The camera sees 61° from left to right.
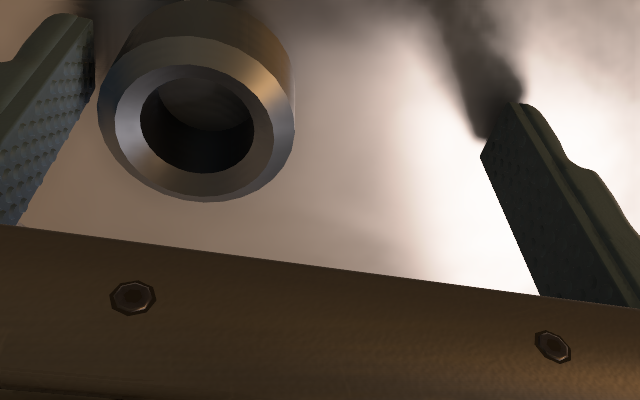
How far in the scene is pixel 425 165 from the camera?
0.17m

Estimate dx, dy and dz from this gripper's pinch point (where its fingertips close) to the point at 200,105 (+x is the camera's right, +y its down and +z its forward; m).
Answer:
(-0.030, 0.002, 0.004)

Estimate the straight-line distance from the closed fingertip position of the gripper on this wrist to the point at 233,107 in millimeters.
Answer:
21

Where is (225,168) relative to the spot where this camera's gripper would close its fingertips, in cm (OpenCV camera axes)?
(-2.1, 2.1, -0.6)

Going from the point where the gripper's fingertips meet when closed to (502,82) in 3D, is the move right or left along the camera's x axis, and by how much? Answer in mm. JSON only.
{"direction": "right", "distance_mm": 55}

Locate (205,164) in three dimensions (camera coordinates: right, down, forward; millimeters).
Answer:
(-31, -10, 147)

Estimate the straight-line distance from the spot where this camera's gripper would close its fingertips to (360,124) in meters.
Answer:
0.02

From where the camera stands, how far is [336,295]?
66 millimetres

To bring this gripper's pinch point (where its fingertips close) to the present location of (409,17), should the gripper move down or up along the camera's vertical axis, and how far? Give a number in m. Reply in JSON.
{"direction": "up", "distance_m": 0.018}

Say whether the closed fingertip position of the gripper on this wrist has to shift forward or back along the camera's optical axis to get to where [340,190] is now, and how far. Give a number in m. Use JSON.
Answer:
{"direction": "forward", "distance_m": 0.027}

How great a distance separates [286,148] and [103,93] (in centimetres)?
4.5

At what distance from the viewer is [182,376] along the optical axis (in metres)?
0.05

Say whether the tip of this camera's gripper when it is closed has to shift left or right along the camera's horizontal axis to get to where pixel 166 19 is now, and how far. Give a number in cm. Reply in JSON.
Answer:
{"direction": "left", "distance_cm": 3.2}

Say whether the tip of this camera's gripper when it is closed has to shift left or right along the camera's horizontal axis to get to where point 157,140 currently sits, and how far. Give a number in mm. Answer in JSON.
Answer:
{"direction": "left", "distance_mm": 39}

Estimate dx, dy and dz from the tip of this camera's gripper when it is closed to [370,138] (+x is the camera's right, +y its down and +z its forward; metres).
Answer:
(0.019, 0.010, 0.015)

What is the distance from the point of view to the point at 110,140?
13.4 centimetres

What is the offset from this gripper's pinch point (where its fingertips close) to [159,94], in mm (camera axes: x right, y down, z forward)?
(-41, 0, 1)

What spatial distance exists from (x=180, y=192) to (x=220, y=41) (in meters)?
0.04

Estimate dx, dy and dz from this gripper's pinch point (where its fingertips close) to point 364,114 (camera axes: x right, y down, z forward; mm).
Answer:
(17, 4, 9)
